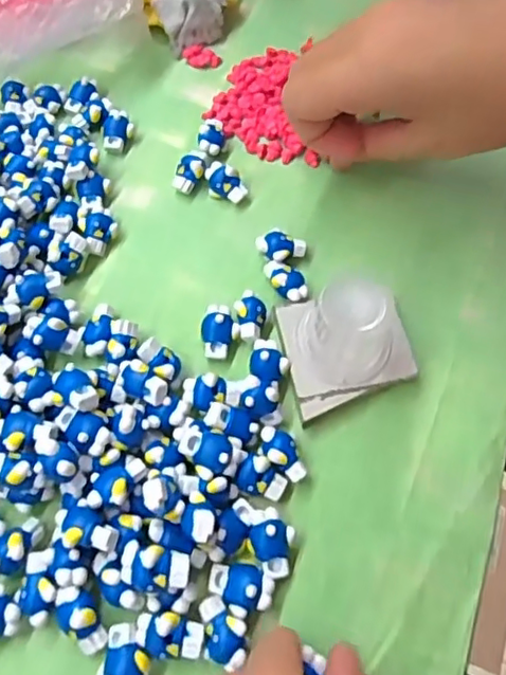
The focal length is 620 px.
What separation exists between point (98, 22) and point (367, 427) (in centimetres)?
22.7

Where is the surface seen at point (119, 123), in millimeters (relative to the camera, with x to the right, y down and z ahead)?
(-67, -109, 294)

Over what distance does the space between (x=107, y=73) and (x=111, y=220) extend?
98 millimetres

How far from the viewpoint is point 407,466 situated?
9.90 inches

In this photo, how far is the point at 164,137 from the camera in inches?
12.02

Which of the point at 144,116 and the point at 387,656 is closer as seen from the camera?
the point at 387,656

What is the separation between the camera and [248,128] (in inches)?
12.00

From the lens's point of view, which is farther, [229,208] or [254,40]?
[254,40]

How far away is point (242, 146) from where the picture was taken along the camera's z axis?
0.30m

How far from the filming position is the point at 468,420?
260 millimetres

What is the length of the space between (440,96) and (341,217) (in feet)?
0.26

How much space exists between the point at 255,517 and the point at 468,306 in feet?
0.42

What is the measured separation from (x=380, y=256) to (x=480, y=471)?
9.6 cm

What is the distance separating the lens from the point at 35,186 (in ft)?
0.88

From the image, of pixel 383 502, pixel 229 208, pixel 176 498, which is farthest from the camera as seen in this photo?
pixel 229 208

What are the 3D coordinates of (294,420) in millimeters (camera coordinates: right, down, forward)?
(16, 28, 257)

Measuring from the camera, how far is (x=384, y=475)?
9.86 inches

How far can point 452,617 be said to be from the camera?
236mm

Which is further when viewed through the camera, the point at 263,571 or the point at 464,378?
the point at 464,378

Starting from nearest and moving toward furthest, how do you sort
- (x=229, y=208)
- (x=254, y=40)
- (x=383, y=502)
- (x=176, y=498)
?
1. (x=176, y=498)
2. (x=383, y=502)
3. (x=229, y=208)
4. (x=254, y=40)

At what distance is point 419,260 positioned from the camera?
0.28 m

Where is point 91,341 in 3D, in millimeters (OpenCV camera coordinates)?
(-66, -2, 257)

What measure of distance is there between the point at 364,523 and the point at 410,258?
0.11 m
